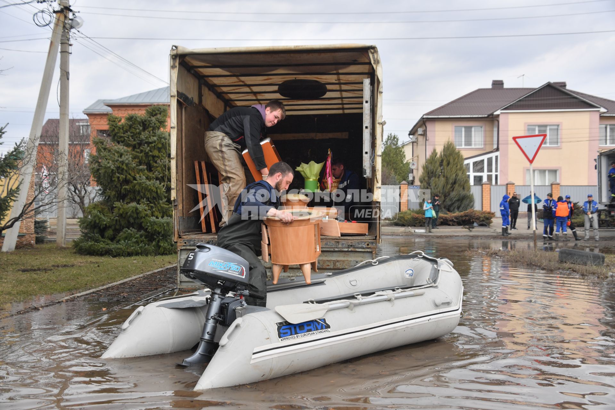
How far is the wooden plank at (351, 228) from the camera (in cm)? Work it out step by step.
Opposite edges: (338, 227), (368, 228)
Physical size ≈ 38.3 cm
Apparent size = sqrt((368 - 338)^2 + (228 - 227)^2) = 30 px
Focal length ≈ 520 px
Distance = focal length * physical size / apparent size = 520 * 38.3 / 30 = 663.9 cm
